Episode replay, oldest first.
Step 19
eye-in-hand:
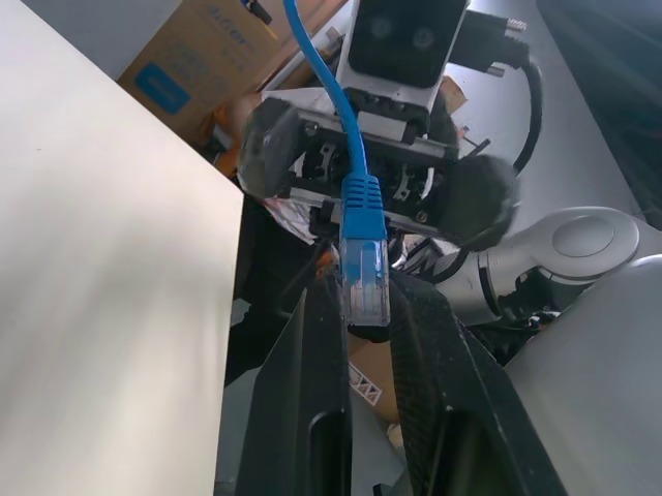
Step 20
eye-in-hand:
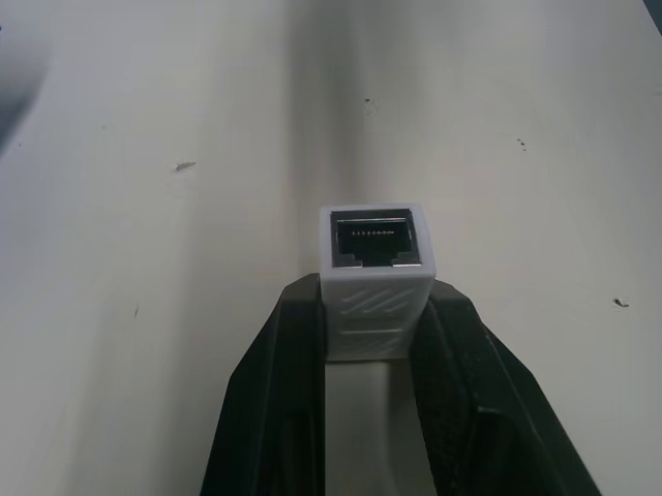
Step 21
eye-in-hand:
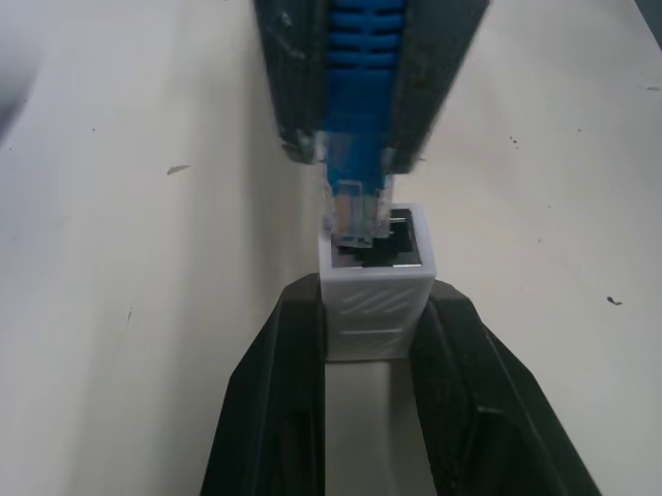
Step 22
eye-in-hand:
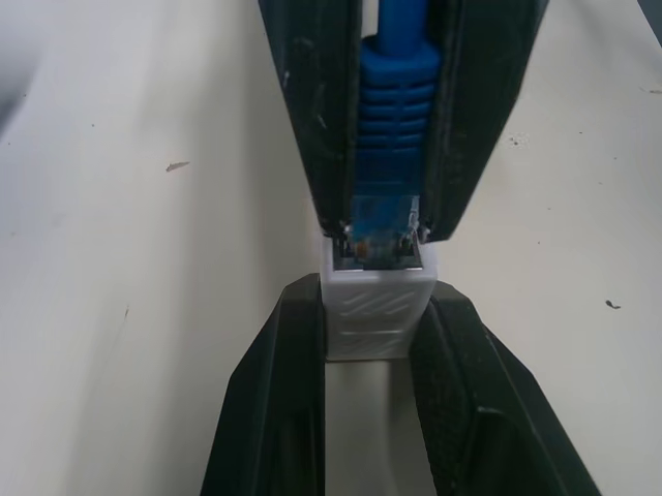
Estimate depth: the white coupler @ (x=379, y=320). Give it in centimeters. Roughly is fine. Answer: 8
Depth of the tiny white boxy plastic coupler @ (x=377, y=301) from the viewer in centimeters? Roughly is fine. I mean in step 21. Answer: 8
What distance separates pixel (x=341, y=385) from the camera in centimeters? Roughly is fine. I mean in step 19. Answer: 6
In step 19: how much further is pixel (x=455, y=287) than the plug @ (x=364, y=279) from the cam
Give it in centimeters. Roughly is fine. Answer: 22
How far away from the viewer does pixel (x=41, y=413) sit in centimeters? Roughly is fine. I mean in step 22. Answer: 9
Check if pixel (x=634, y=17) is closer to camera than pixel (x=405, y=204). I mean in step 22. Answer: No
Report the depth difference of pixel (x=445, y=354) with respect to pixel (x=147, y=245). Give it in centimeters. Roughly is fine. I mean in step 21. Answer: -5
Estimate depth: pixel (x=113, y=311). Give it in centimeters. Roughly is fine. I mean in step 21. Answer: 10
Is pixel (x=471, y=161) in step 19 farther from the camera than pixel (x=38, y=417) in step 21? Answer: Yes
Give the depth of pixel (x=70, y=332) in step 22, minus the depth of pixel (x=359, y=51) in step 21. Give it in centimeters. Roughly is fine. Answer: 5
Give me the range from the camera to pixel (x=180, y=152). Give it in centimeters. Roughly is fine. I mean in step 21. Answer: 13
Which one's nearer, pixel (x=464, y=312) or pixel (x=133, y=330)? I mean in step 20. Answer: pixel (x=464, y=312)
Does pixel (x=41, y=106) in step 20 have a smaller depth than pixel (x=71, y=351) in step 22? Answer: No
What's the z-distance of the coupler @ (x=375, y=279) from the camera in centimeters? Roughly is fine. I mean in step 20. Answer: 7
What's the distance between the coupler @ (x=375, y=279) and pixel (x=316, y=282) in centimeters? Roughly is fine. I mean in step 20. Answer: 2
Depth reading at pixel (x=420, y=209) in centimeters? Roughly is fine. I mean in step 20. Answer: 8
